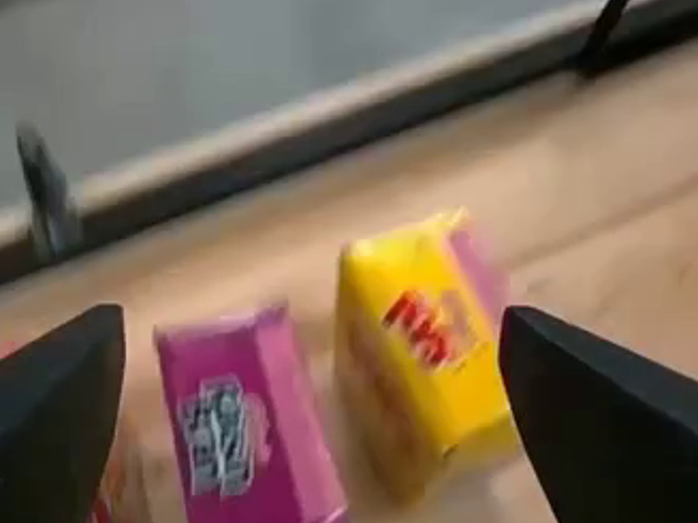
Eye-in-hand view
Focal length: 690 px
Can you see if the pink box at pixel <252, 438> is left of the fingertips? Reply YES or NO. YES
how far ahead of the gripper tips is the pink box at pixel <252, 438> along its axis 5.6 cm
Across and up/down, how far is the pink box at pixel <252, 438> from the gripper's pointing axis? 1.2 cm to the left / 6.2 cm down
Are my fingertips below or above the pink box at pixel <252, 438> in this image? above
